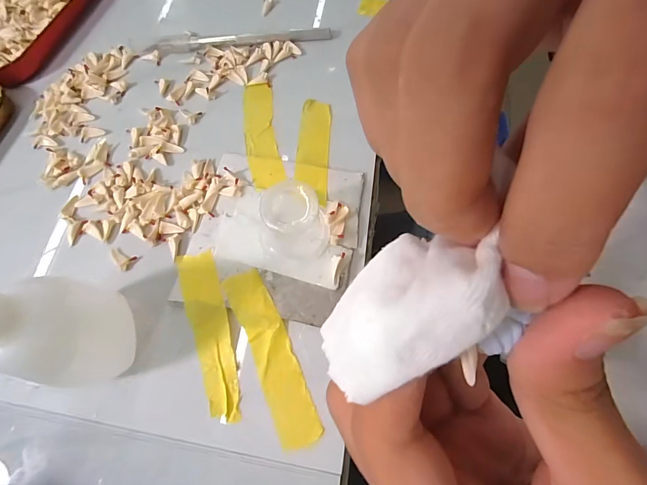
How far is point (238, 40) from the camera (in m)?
0.26
